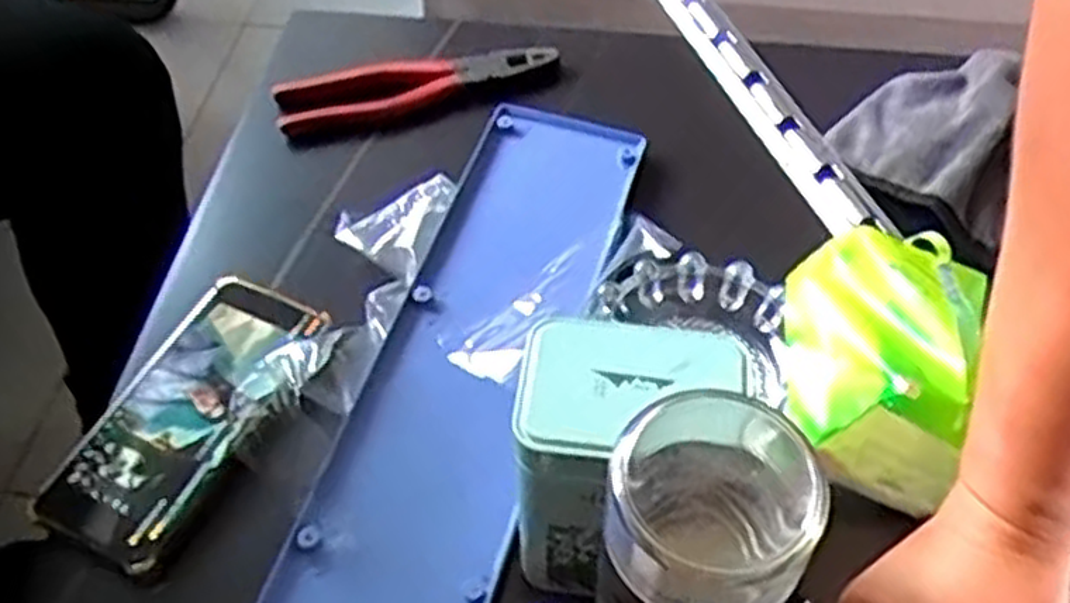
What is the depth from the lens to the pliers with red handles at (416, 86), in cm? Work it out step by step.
Opposite edges: (281, 111), (558, 62)
Real size across the line of sight: about 20.3 cm
Size in pixels = sqrt((558 - 281)^2 + (111 - 62)^2) = 281 px
Focal length: about 970 px
Depth = focal length * real size / size in pixels = 970 * 20.3 / 281 = 70.1 cm
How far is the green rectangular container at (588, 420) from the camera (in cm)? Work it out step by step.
Opposite edges: (591, 319), (591, 596)
Real size across the line of sight: about 12.0 cm
Size in pixels = 596 - 319 = 277 px
Depth = focal length * real size / size in pixels = 970 * 12.0 / 277 = 42.0 cm
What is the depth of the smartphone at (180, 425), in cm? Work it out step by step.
Opposite edges: (289, 296), (83, 546)
Real size across the line of sight: about 17.4 cm
Size in pixels = sqrt((289 - 83)^2 + (546 - 296)^2) = 324 px
Depth = focal length * real size / size in pixels = 970 * 17.4 / 324 = 52.1 cm
